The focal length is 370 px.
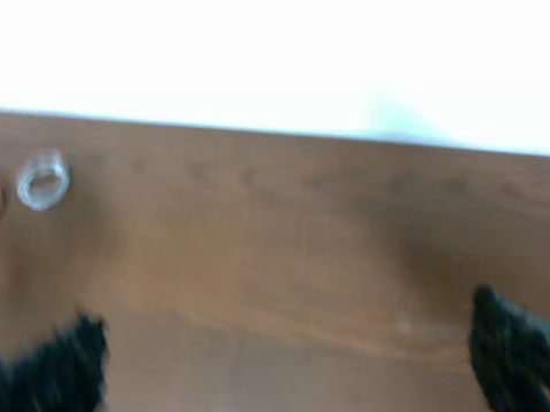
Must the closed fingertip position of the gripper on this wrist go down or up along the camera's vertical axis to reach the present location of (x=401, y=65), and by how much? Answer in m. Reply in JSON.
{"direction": "up", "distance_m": 0.229}

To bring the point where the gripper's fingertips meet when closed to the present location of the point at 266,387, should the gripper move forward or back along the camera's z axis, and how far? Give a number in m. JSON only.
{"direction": "forward", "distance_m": 0.360}

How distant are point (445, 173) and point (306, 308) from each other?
12.31 inches

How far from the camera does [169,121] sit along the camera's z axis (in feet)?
2.309

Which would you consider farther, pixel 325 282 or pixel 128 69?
pixel 128 69

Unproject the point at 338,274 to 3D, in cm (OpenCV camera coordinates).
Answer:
(8.9, 9.6, 52.3)

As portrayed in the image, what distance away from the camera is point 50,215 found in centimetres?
62.0

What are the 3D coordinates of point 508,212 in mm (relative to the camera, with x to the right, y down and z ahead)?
(346, 9, 550)

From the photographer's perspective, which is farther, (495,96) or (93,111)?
(93,111)

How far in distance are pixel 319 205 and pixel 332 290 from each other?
0.138m

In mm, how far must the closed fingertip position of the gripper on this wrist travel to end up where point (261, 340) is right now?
415

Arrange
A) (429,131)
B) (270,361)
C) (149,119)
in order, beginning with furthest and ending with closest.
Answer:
(149,119) → (429,131) → (270,361)

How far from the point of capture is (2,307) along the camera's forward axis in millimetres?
541

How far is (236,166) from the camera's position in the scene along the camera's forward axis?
63.9cm

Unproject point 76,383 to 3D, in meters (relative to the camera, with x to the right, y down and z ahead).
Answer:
(-0.044, 0.040, 0.082)

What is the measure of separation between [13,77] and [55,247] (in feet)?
1.156

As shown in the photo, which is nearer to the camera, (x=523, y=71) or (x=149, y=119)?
(x=523, y=71)

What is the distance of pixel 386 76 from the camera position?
1.741 feet

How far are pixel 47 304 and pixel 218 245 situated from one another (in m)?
0.262

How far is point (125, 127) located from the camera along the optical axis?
0.714m

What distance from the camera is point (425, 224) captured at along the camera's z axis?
0.550 m

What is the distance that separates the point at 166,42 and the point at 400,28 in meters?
0.332

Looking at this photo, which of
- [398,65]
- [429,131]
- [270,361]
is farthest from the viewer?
[429,131]

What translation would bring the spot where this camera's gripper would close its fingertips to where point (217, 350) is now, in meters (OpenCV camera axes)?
(-0.074, 0.154, 0.388)

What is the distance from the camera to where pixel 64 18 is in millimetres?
551

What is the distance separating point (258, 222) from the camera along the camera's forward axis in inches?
22.75

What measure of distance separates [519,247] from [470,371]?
193 mm
